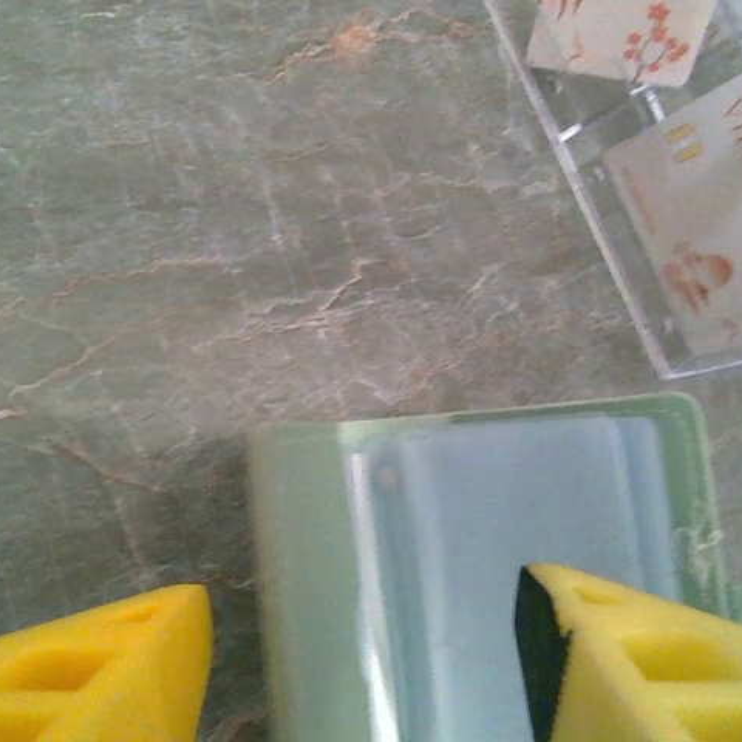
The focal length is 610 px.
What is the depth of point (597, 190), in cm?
22.6
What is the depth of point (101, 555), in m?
0.136
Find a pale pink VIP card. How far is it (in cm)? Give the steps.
Pixel: (625, 39)
Edge pixels: (529, 43), (701, 43)
Apparent size = 701 − 529 = 172 px
Physical size ≈ 5.5 cm
Depth = focal length × physical size / apparent size = 610 × 5.5 / 172 = 19.5 cm
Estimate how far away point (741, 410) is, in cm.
24.7
